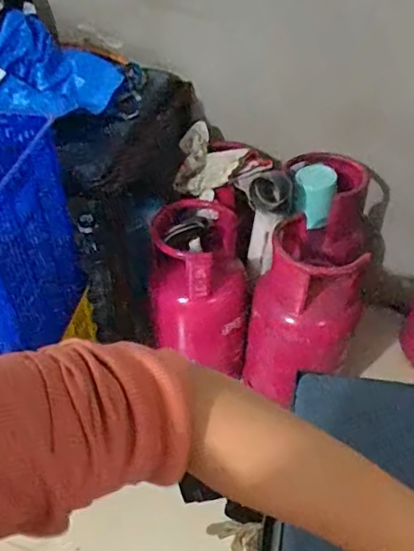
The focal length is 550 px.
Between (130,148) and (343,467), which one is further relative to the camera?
(130,148)

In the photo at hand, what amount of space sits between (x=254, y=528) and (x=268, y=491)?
49.30 inches

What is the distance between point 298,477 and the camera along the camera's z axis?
1.040 ft

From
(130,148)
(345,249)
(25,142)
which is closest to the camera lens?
(25,142)

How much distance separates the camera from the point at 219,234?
1579 millimetres

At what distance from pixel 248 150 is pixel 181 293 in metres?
0.472

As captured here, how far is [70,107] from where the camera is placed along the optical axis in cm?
137.2

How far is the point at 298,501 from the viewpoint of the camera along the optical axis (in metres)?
0.319

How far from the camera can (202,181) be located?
5.403 ft

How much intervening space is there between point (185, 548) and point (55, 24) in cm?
155.8

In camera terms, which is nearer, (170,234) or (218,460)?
(218,460)

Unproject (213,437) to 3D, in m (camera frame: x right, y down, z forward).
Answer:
(0.004, 0.098, 0.322)

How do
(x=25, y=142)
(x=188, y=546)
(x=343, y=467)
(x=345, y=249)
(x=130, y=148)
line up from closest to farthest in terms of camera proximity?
(x=343, y=467) → (x=25, y=142) → (x=188, y=546) → (x=130, y=148) → (x=345, y=249)

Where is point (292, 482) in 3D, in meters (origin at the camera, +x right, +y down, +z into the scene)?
(0.051, 0.125, 0.318)

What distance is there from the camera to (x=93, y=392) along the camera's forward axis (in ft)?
0.979

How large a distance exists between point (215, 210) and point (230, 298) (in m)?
0.262

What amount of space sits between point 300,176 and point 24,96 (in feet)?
2.586

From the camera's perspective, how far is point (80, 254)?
169.4 cm

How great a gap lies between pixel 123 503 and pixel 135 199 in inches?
35.34

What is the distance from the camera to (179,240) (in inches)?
60.62

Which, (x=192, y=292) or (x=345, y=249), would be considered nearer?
(x=192, y=292)

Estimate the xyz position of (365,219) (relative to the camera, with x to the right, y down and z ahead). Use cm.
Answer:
(51.1, -17.6, 179.7)

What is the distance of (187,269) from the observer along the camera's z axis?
1.464m
